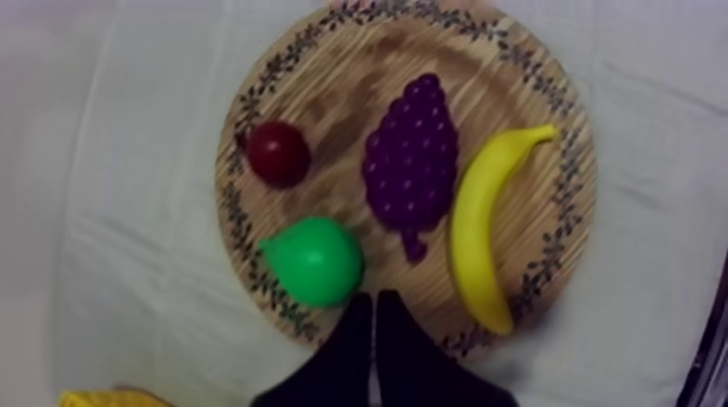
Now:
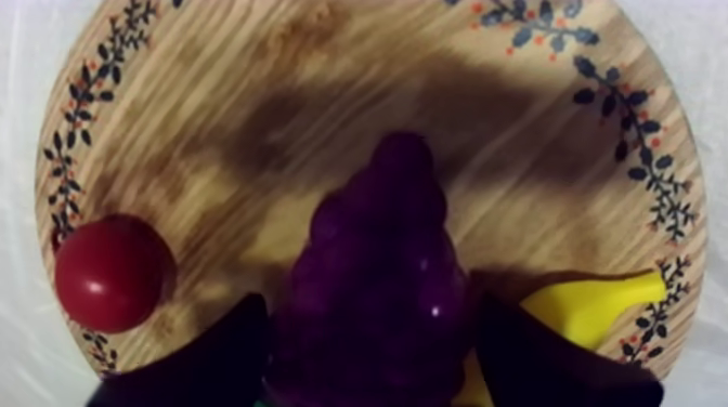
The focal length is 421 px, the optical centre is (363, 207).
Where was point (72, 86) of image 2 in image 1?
[268, 63]
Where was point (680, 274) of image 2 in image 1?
[576, 137]
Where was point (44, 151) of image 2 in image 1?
[240, 96]
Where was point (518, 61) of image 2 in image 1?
[474, 46]
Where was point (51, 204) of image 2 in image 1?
[236, 126]
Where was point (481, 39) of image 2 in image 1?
[459, 39]
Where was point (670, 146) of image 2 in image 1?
[550, 73]
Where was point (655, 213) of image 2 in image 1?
[551, 104]
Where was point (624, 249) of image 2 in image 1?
[539, 123]
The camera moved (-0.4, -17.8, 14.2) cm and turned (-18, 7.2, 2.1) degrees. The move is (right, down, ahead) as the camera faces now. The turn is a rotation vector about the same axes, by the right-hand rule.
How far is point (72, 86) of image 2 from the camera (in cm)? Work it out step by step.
Same point in image 1: (268, 63)
Lens distortion: too large to triangulate
Estimated depth ≈ 15.0 cm
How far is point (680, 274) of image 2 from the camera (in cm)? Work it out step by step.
Same point in image 1: (576, 137)
Lens distortion: too large to triangulate
Estimated depth ≈ 13.4 cm
